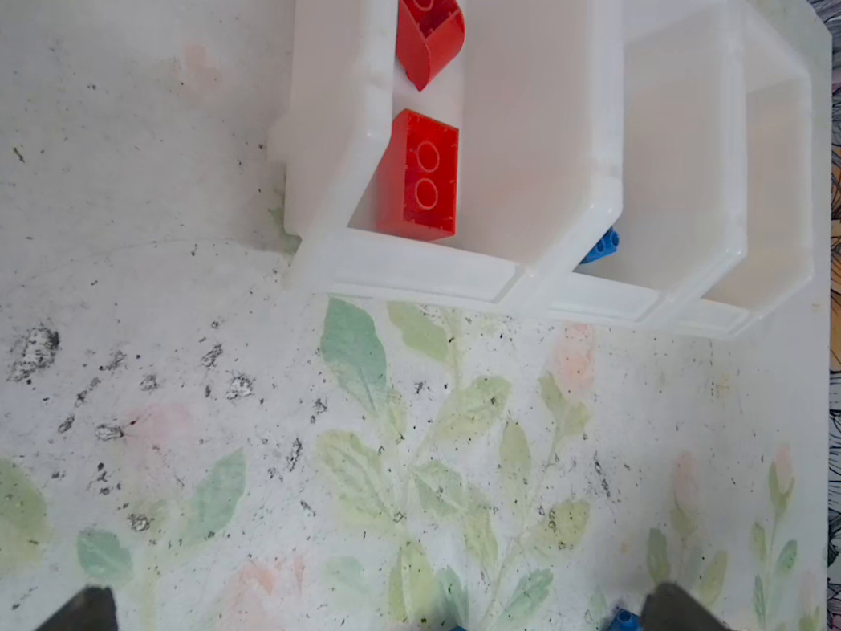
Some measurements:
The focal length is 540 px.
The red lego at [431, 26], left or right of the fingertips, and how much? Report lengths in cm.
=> right: 2.2
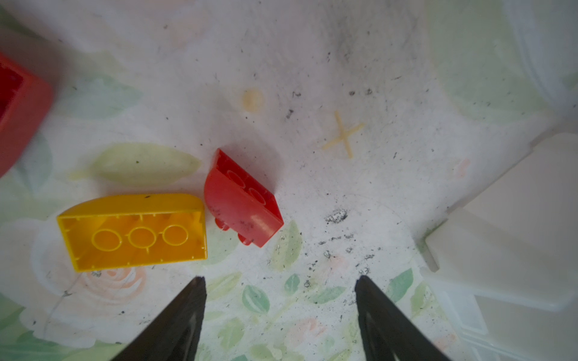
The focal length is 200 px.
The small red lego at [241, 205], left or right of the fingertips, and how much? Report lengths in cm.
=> left: 2.0
